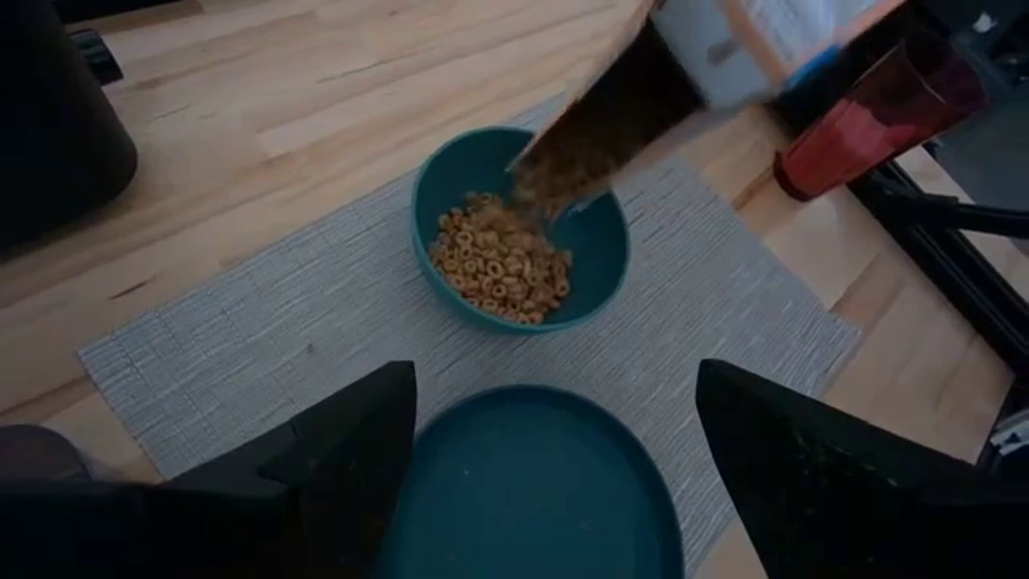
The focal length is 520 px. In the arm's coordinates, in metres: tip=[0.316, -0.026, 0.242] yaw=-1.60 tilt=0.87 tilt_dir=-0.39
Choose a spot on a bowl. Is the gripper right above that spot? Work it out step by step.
Bowl: at (467, 168)
Where the gripper would land: (380, 488)
Offset right in the picture: about 0.027 m
Offset up in the picture: about 0.204 m
Picture right, in the arm's axes = (cos(yaw), sin(yaw)) = (cos(-1.60), sin(-1.60)) = (-0.029, -1.000)
Picture up, in the arm's axes = (-sin(yaw), cos(yaw)) = (1.000, -0.029)
Move = offset right * picture right + offset up * picture up = 0.027 * (-0.029, -1.000) + 0.204 * (1.000, -0.029) = (0.203, -0.033) m
Target = tip + move = (0.316, -0.026) + (0.203, -0.033) = (0.519, -0.059) m
Length of the move = sqrt(0.203^2 + (-0.033)^2) = 0.206 m
Lined up (within 0.02 m)? 0.206 >= 0.02, so no
